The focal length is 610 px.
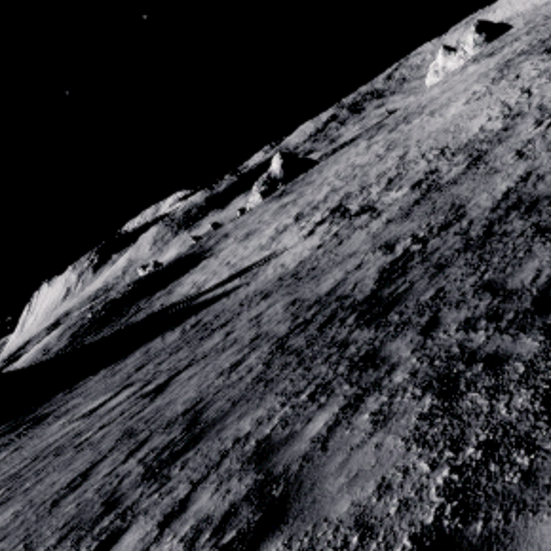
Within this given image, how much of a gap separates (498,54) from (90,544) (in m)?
75.4

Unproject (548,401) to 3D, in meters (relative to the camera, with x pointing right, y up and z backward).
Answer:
(2.42, -1.12, -5.04)

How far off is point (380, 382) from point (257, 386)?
3.61m

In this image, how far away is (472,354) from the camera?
274 inches

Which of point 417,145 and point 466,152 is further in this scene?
point 417,145

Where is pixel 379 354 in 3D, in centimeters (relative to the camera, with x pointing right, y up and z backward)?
(158, -116, -890)

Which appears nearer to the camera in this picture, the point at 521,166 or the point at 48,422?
the point at 521,166

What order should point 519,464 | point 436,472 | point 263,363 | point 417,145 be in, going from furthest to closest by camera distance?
point 417,145
point 263,363
point 436,472
point 519,464

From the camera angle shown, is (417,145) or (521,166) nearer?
(521,166)

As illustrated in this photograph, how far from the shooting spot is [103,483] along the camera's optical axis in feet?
34.5

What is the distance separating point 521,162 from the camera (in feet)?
58.8

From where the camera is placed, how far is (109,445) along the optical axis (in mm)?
12851

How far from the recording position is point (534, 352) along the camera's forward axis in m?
6.06

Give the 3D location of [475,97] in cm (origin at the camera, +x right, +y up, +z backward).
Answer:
(1521, 1343, -4352)

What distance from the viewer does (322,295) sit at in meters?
16.1

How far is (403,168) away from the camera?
34.5m

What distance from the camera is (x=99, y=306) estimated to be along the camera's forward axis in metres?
66.7

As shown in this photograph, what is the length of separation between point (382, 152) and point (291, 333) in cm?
3935

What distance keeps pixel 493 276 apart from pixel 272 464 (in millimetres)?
4629

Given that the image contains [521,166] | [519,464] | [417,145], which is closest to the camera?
[519,464]

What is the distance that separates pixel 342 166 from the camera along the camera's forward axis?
2521 inches

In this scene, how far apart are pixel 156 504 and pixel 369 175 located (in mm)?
35811

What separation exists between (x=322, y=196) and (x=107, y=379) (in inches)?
1162
